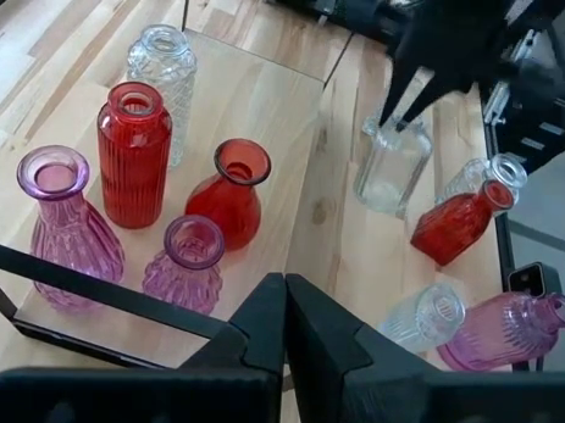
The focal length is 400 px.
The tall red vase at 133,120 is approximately 4.8 cm in width.
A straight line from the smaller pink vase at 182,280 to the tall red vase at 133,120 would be 10.8 cm long.
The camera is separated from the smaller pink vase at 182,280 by 25.4 cm.
